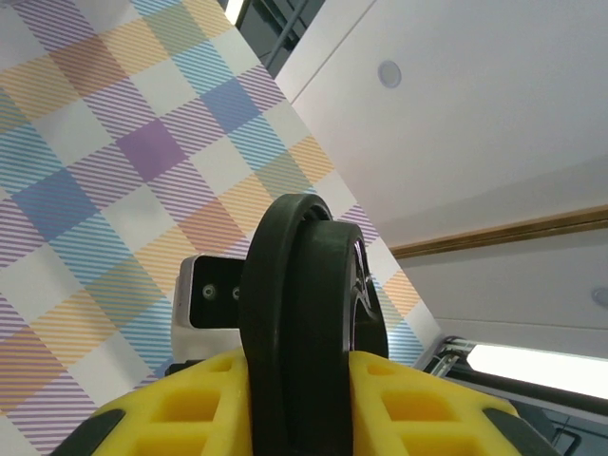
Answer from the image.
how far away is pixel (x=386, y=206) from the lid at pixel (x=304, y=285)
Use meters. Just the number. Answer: 2.54
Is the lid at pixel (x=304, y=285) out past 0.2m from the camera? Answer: no
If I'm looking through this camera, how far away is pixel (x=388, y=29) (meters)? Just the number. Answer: 1.76
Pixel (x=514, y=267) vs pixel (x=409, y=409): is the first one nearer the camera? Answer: no
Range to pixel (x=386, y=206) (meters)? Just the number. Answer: 2.55
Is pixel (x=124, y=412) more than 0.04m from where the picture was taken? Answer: yes
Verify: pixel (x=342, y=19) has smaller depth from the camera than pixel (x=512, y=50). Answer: no
